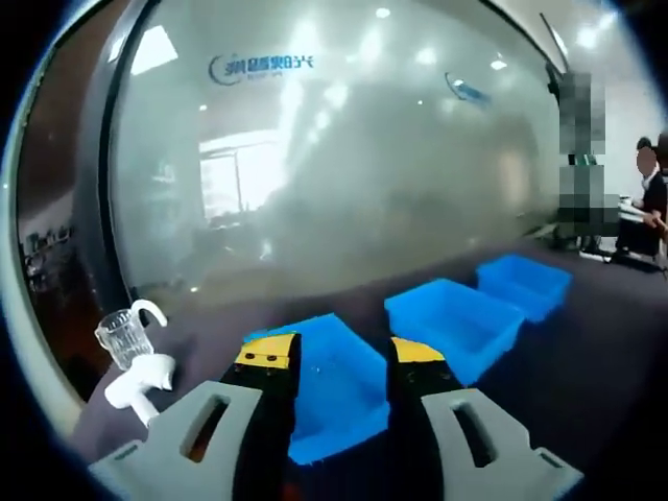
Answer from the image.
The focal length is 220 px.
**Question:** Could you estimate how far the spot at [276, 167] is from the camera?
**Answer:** 41.6 cm

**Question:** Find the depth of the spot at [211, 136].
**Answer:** 36.4 cm

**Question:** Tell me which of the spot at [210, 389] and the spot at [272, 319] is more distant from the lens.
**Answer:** the spot at [272, 319]

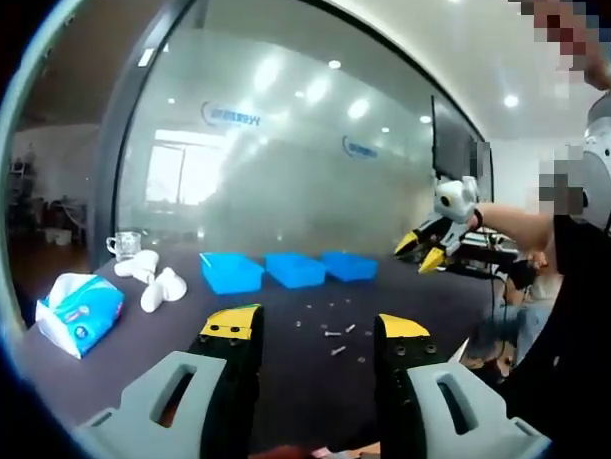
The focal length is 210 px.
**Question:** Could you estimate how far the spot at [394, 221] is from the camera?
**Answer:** 117.6 cm

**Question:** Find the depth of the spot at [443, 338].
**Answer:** 25.9 cm

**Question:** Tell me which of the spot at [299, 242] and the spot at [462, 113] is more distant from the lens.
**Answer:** the spot at [462, 113]

